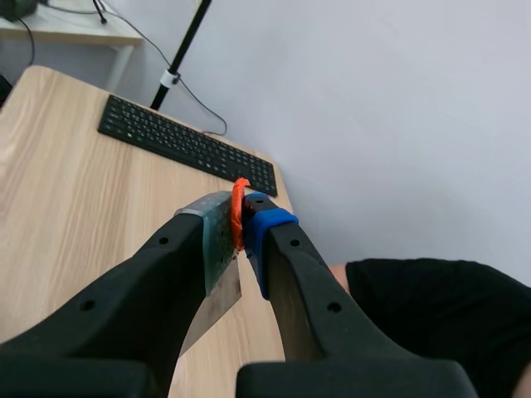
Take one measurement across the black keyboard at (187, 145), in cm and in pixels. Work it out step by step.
True span ≈ 40.4 cm
Edge pixels: (103, 113), (274, 178)
Span in the image = sqrt((274 - 103)^2 + (178 - 113)^2) = 183 px
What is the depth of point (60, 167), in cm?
50.0
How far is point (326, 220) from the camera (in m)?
0.923
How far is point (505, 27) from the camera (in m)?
0.618
